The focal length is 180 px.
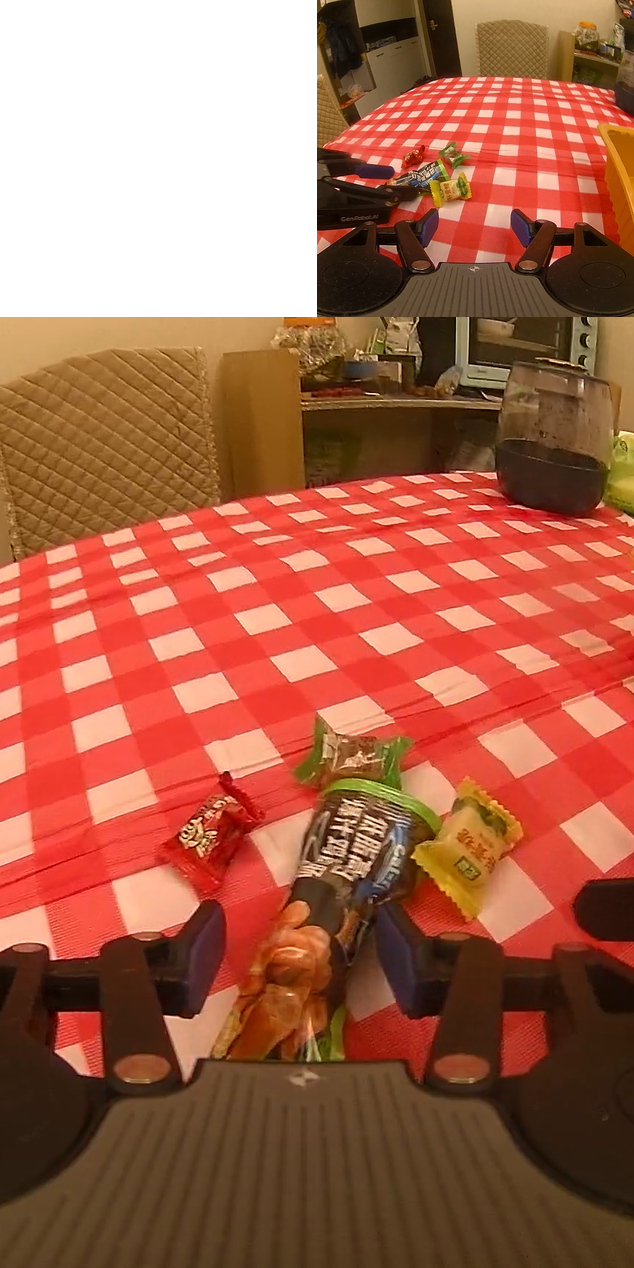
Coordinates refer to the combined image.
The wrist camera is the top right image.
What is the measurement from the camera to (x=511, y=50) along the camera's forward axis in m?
0.910

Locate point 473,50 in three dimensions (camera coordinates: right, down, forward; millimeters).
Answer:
(-13, -783, 1164)

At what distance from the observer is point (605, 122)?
0.984ft

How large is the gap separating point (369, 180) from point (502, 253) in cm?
21.5

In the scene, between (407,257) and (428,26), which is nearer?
(407,257)

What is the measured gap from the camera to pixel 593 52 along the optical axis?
711mm

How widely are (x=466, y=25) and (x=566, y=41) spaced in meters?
0.700

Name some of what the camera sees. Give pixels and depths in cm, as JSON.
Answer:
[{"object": "bar", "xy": [424, 174], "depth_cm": 21.9}, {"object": "orange basket", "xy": [621, 171], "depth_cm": 12.9}, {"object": "yellow candy", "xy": [452, 190], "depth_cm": 20.1}]

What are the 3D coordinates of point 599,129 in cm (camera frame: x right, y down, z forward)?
(14.4, -3.6, 17.6)

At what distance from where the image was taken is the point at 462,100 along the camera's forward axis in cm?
40.5

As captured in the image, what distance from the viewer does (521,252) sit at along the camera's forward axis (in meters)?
0.153

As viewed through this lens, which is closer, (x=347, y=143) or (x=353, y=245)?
(x=353, y=245)

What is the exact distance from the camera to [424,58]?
266.6 cm

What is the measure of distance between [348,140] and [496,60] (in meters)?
0.918

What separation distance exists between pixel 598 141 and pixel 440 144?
266 millimetres

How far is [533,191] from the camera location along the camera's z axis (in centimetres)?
20.3

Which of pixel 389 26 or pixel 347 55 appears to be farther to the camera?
pixel 389 26

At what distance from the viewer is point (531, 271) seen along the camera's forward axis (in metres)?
0.052
